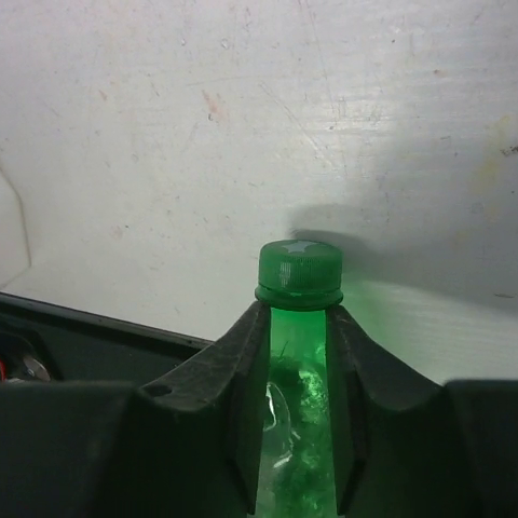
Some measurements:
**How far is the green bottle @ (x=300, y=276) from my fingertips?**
0.7 inches

